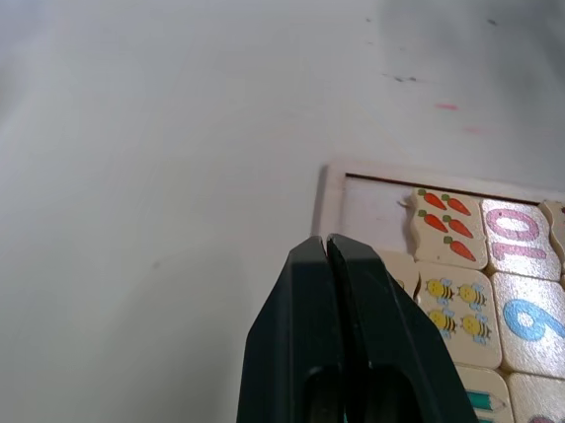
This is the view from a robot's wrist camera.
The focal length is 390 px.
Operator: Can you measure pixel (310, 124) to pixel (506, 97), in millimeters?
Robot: approximately 116 mm
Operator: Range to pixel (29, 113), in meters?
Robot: approximately 0.190 m
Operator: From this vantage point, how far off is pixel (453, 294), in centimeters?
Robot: approximately 13.7 cm
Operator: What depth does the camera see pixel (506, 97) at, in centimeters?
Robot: approximately 21.5 cm
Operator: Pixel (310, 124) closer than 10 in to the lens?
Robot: yes
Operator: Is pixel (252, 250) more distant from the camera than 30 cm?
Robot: no
